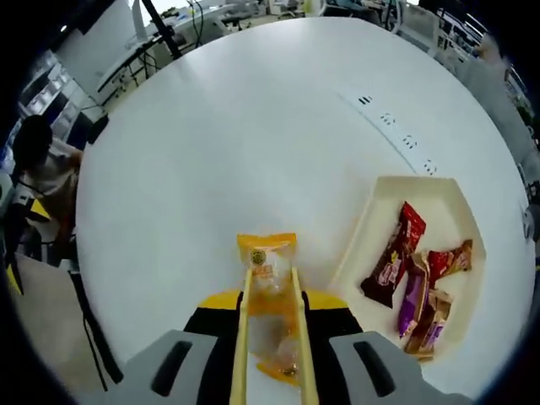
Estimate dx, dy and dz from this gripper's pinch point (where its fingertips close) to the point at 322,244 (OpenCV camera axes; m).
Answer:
(0.032, -0.023, 0.024)

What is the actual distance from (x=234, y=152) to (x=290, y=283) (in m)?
0.146

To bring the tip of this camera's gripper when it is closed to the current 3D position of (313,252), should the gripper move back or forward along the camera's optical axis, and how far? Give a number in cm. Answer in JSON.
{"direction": "forward", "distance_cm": 2.2}

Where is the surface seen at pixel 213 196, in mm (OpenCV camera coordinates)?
(-61, -12, 177)

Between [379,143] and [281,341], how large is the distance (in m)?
0.230

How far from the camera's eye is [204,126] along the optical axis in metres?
0.208

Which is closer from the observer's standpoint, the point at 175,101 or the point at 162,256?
the point at 162,256

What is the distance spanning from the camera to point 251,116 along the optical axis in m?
0.202

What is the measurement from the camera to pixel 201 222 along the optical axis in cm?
17.1

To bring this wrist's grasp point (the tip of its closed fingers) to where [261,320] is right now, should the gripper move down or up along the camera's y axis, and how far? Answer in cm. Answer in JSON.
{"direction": "down", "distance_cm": 4.6}

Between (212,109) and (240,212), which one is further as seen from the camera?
(212,109)

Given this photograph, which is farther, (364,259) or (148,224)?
(148,224)

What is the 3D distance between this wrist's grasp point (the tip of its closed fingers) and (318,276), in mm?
33

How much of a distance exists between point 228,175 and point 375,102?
227 millimetres

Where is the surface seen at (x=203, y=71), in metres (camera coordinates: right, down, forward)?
(-0.141, -0.278, 0.263)

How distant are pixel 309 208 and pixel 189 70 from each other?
0.398m

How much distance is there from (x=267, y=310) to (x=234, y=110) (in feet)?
0.763

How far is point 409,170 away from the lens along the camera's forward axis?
0.159 metres

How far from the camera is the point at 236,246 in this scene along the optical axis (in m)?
0.160

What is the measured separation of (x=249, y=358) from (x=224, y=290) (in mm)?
76

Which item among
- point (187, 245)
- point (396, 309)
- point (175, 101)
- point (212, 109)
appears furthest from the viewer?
point (175, 101)

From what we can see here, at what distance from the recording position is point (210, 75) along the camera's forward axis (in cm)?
25.2

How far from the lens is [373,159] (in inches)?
6.60

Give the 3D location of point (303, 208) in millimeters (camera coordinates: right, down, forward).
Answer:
(28, 1, 162)

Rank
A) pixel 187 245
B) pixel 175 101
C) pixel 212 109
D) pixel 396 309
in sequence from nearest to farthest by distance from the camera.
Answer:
pixel 396 309 < pixel 187 245 < pixel 212 109 < pixel 175 101

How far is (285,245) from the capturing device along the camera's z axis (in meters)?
0.141

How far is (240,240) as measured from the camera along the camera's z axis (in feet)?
0.483
